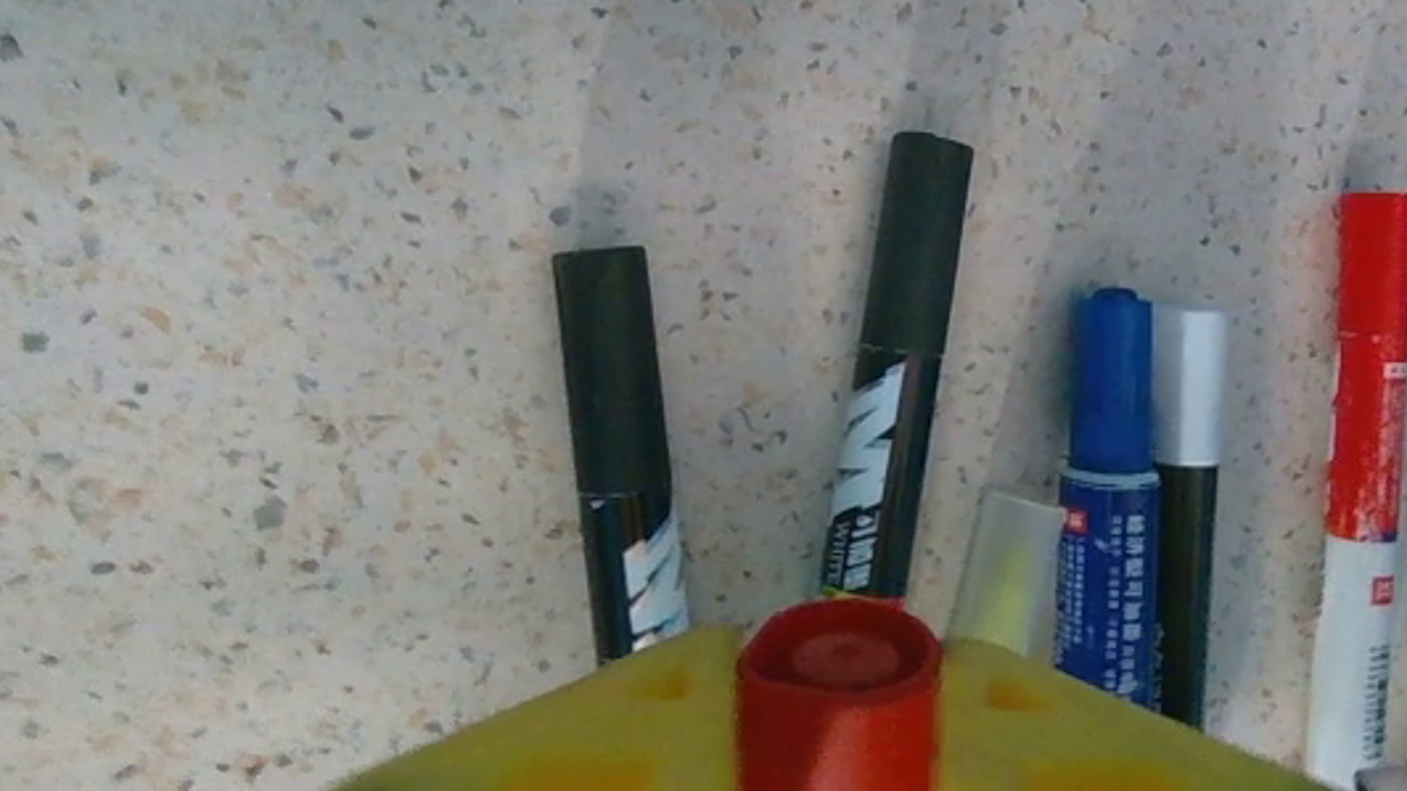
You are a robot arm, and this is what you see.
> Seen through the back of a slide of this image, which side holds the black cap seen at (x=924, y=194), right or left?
Left.
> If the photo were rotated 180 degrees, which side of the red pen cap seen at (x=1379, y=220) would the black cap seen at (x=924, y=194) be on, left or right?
Right.
